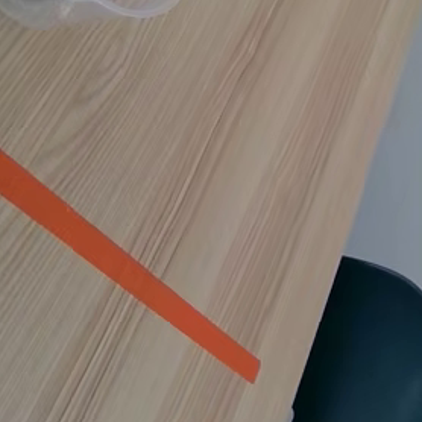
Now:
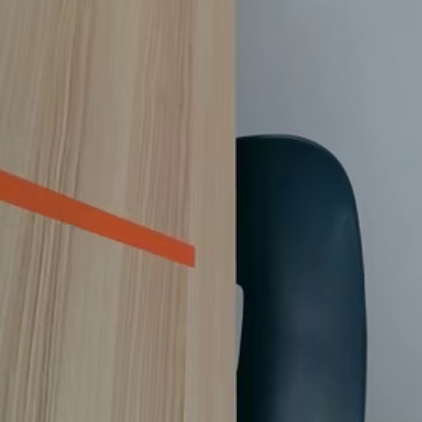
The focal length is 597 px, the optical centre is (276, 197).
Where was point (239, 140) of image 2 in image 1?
[344, 260]
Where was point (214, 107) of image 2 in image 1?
[330, 221]
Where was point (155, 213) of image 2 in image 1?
[234, 315]
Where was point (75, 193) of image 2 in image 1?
[162, 274]
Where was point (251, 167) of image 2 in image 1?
[345, 292]
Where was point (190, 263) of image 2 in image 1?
[251, 378]
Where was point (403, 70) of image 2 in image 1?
out of view
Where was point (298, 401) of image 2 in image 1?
out of view
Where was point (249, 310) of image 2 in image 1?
out of view
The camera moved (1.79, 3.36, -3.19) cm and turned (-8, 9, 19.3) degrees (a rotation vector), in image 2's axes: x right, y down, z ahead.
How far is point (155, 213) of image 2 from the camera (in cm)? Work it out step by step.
In image 1: (234, 315)
Lens distortion: small
Corrected for the turn = (234, 315) rotated by (8, -9, -19.3) degrees = (169, 256)
Parallax in y = 256 − 213 = 43 px
Pixels from centre = 256 − 197 = 59 px
Depth = (focal length × move down − pixels from centre × move ahead) / parallax = (597 × 3.36 − 59 × (-3.19)) / 43 = (2005.92 − (-188.21)) / 43 = 2194.13 / 43 = 51.0 cm
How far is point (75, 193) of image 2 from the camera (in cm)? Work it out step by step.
In image 1: (162, 274)
Lens distortion: small
Corrected for the turn = (162, 274) rotated by (8, -9, -19.3) degrees = (84, 243)
Parallax in y = 243 − 193 = 50 px
Pixels from centre = 243 − 197 = 46 px
Depth = (focal length × move down − pixels from centre × move ahead) / parallax = (597 × 3.36 − 46 × (-3.19)) / 50 = (2005.92 − (-146.74)) / 50 = 2152.66 / 50 = 43.1 cm
